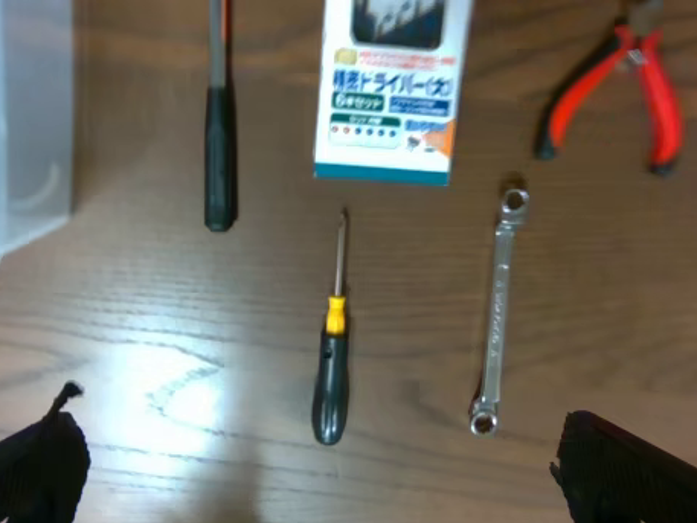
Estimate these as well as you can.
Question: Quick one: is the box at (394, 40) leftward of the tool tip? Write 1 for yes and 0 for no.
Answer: 0

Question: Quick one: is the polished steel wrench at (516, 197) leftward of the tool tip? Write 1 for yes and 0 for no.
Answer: 0

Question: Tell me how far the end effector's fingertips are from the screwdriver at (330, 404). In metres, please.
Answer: It measures 0.222 metres.

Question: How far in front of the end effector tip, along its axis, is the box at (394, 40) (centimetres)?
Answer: 21.5 centimetres ahead.

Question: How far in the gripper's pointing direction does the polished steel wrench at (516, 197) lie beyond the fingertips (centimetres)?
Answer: That'd be 21.8 centimetres.

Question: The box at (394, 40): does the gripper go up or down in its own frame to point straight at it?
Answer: In the gripper frame, the vertical direction toward the box at (394, 40) is up.

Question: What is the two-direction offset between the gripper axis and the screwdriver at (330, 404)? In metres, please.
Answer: It's 0.007 metres to the right and 0.134 metres down in the gripper's frame.

